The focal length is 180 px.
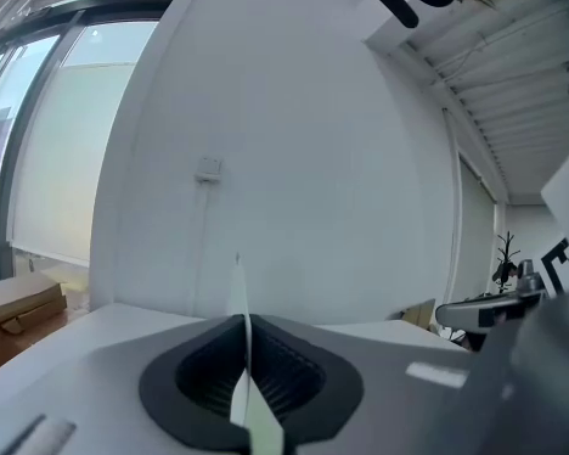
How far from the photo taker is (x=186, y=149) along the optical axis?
0.523 m

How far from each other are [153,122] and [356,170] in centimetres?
84.3

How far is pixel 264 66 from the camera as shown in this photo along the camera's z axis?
0.631 meters

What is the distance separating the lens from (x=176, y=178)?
513mm

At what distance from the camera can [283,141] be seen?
0.663 m

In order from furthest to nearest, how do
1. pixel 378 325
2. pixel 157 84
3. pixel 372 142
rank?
pixel 372 142, pixel 378 325, pixel 157 84

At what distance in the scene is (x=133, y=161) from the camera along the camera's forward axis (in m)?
0.448

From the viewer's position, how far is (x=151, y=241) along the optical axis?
0.482 meters

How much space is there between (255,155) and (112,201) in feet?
1.678

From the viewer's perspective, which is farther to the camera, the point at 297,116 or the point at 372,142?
the point at 372,142

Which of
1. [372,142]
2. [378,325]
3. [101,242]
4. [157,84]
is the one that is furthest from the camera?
[372,142]

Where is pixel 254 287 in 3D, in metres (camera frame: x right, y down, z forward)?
(-0.101, 0.215, 0.623)

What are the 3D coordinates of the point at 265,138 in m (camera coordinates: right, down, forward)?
(-0.061, -0.331, 0.634)

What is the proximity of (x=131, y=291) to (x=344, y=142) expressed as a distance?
1028mm

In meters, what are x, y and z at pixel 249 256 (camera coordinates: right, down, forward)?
(-0.118, 0.099, 0.616)

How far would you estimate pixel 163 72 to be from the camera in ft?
1.528

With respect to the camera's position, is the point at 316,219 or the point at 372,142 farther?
the point at 372,142

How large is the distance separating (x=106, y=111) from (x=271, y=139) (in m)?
0.941

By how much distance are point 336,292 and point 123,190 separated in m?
0.897

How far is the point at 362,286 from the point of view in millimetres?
833

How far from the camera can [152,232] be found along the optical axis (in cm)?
48.4

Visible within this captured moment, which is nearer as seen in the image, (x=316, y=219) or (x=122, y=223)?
(x=122, y=223)

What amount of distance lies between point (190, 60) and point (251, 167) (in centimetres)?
52.6
